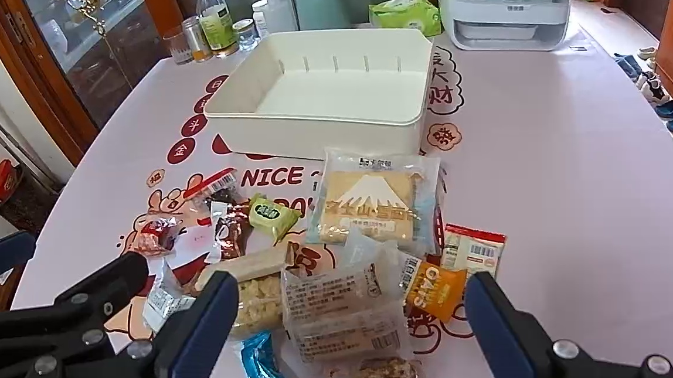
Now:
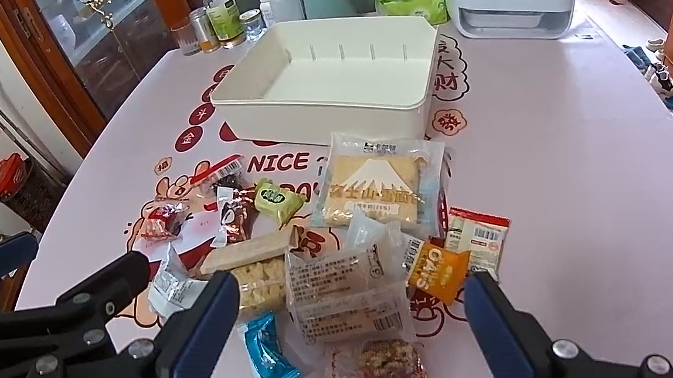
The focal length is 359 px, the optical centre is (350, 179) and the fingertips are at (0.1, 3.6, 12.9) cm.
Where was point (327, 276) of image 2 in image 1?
[325, 295]
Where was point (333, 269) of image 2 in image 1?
[331, 288]
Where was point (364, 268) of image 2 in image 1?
[362, 288]
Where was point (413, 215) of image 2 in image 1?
[409, 232]
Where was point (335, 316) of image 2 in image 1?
[332, 335]
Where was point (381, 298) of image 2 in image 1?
[379, 317]
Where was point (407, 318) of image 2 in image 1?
[405, 336]
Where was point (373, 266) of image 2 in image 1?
[371, 286]
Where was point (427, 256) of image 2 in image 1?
[425, 275]
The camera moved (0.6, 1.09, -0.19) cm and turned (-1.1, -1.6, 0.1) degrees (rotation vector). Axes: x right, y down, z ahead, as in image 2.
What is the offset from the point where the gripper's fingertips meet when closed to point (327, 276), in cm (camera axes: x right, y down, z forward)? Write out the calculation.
Match in image 1: (325, 295)
Lens distortion: too large to triangulate
Depth by eye ≈ 30.4 cm
Right of the camera ≈ -2.0 cm
Down from the camera ≈ 8.4 cm
From the fingertips = (right, down, depth) − fingertips = (-2.0, 8.4, 30.4) − (0.1, 3.6, 12.9) = (-2.1, 4.8, 17.5) cm
Is that point where the fingertips would close? no
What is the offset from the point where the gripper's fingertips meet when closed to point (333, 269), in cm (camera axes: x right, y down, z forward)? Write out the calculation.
Match in image 1: (331, 288)
Lens distortion: too large to triangulate
Depth by eye ≈ 30.4 cm
Right of the camera ≈ -1.4 cm
Down from the camera ≈ 7.8 cm
From the fingertips = (right, down, depth) − fingertips = (-1.4, 7.8, 30.4) − (0.1, 3.6, 12.9) = (-1.5, 4.2, 17.5) cm
Is that point where the fingertips would close? no
